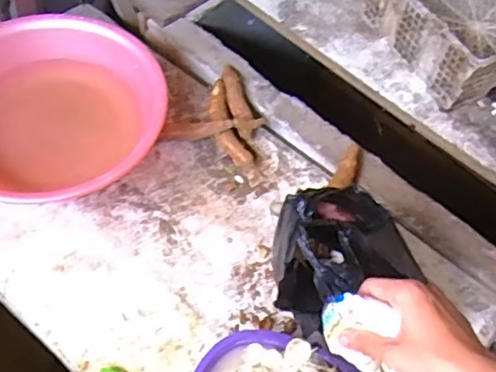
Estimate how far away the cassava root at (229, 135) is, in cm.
115.7
